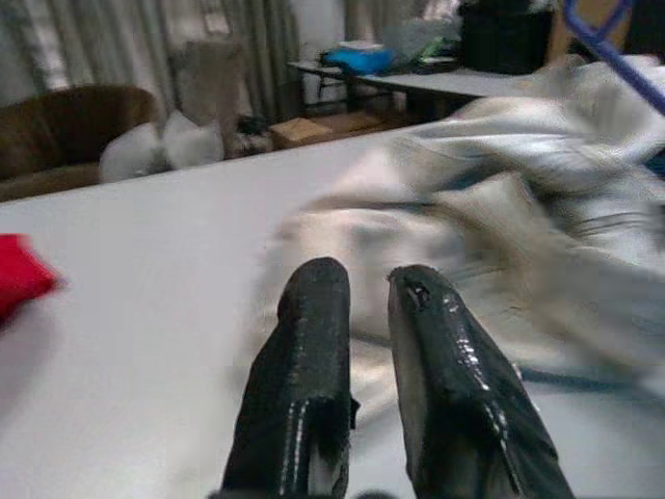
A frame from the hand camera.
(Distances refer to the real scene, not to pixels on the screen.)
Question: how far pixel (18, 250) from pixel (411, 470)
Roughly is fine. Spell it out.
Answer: forty-three centimetres

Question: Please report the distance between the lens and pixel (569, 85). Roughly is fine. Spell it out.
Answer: thirty-five centimetres

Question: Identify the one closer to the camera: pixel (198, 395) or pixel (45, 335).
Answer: pixel (198, 395)

